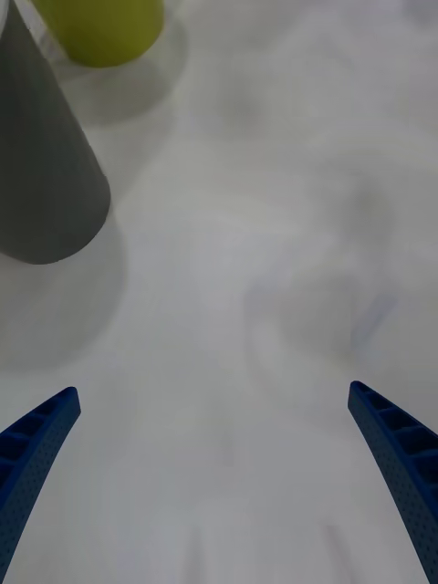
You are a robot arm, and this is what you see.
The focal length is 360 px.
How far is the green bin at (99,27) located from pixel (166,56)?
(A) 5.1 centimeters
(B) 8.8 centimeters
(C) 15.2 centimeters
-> (B) 8.8 centimeters
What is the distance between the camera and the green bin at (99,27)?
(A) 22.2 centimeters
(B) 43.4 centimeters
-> (B) 43.4 centimeters
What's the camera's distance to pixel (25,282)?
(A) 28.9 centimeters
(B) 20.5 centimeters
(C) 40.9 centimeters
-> (C) 40.9 centimeters
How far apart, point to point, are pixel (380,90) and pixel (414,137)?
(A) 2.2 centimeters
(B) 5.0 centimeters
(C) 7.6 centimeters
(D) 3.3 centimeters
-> (C) 7.6 centimeters
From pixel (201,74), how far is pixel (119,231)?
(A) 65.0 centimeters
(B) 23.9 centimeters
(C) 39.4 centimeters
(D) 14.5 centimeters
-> (B) 23.9 centimeters
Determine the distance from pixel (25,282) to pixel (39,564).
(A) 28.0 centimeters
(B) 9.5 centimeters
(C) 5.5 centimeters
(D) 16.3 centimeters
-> (A) 28.0 centimeters
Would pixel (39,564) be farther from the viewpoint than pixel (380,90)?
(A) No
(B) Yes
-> (A) No
